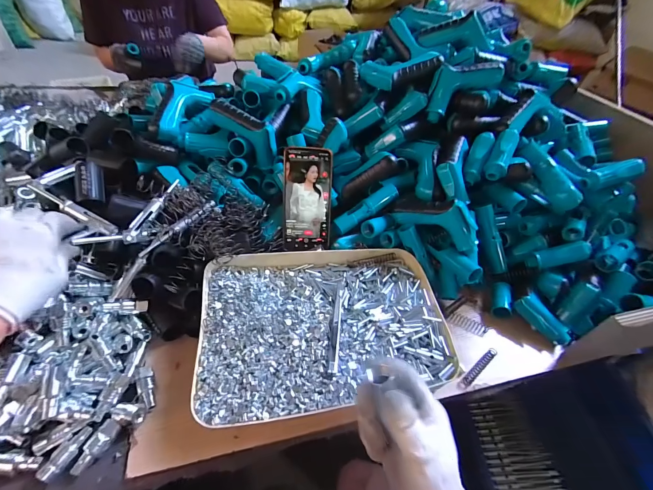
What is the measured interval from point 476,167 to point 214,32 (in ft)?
4.150

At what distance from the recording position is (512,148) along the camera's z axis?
502 mm

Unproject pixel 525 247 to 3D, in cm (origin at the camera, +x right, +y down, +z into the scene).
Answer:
(34.3, 0.4, 52.9)

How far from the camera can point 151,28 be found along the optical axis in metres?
1.169

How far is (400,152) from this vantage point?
1.883 feet

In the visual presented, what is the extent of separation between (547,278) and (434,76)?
0.389m

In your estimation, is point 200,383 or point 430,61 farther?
point 430,61

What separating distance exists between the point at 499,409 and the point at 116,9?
1763mm

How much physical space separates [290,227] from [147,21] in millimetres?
1212

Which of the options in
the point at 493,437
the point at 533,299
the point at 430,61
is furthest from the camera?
the point at 493,437

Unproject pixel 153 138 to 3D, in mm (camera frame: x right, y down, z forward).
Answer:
(-284, -174, 504)

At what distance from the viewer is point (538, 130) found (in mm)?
570

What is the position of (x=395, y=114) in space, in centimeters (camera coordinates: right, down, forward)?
(12.2, -23.2, 54.8)

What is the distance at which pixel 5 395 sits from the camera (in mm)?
323

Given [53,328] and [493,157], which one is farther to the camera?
[493,157]

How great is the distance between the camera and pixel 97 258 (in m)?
0.456

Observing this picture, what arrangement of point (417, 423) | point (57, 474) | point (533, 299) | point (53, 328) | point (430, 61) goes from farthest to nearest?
point (430, 61) > point (533, 299) > point (53, 328) > point (57, 474) > point (417, 423)

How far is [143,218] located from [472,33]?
663 millimetres

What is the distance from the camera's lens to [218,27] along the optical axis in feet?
4.146

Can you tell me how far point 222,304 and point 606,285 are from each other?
591 millimetres

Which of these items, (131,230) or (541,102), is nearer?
(131,230)

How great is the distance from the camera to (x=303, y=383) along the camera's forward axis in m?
0.358

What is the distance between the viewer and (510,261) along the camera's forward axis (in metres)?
0.551
